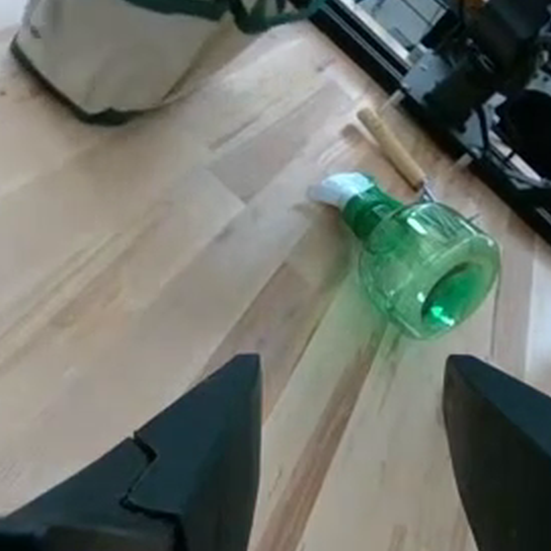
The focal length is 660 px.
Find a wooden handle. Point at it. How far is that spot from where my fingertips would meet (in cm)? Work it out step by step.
Where the fingertips would meet: at (355, 393), depth ≈ 11.0 cm
Wooden handle: at (400, 159), depth ≈ 65.1 cm
Ahead = object depth - fingertip depth = 65.1 - 11.0 = 54.1 cm
Right of the fingertips ≈ 9.4 cm
Down from the fingertips ≈ -13.8 cm
Straight-line distance = √(ahead² + right² + down²) = √(54.1² + 9.4² + (-13.8)²) = 56.6 cm
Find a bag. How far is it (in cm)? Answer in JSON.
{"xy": [152, 3], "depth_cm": 35.5}
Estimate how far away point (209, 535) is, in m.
0.069
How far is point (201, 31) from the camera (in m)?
0.387
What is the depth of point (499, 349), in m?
0.561
